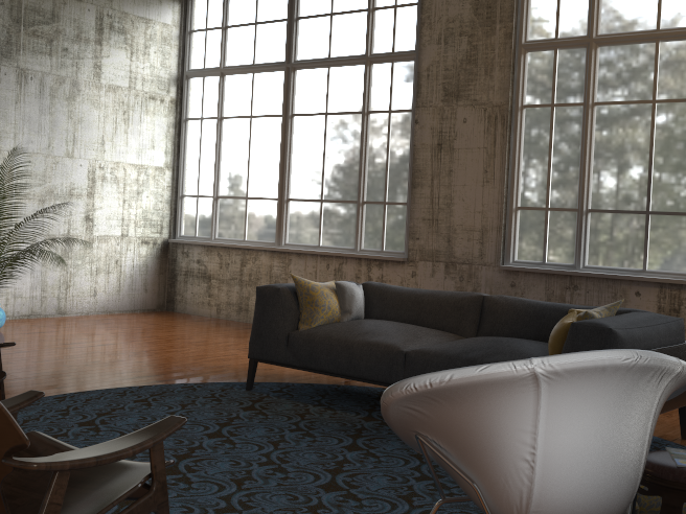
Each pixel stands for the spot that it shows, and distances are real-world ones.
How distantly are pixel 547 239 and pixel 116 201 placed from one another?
5.55 meters

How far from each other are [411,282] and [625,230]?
2.42 m

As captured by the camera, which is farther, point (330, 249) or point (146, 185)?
point (146, 185)

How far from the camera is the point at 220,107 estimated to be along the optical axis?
1202cm

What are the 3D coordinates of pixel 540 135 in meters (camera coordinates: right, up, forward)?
(1.98, 1.23, 9.32)

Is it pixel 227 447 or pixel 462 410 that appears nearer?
pixel 462 410

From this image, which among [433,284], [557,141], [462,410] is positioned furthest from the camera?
[433,284]

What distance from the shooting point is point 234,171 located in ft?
39.0

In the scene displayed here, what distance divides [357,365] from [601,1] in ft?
15.5

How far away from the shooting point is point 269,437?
5.66 metres

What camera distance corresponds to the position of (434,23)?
32.8 ft

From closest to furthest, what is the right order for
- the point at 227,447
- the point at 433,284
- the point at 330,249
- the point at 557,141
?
the point at 227,447 → the point at 557,141 → the point at 433,284 → the point at 330,249

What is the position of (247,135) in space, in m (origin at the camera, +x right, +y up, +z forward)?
(-1.22, 1.56, 11.76)

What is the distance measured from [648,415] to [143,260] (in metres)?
10.2

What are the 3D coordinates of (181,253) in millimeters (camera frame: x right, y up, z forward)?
(-2164, 50, 12382)

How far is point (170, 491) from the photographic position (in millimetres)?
4452

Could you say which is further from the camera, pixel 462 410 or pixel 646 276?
pixel 646 276

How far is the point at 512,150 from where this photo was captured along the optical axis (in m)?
9.47

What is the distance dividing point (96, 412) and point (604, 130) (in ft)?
18.0

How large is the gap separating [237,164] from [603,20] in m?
4.98

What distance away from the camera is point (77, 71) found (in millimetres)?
11162

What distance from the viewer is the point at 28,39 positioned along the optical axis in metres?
10.6

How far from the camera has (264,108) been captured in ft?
38.0
